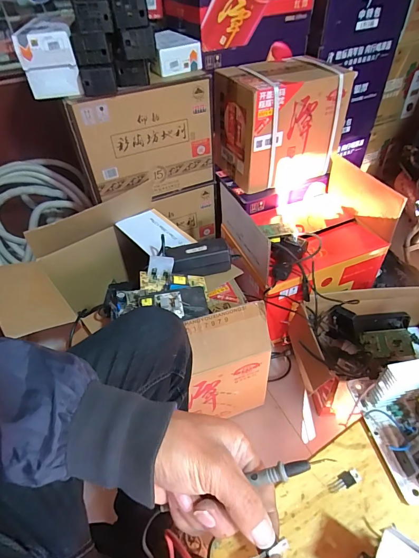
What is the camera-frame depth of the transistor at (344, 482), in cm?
28.6
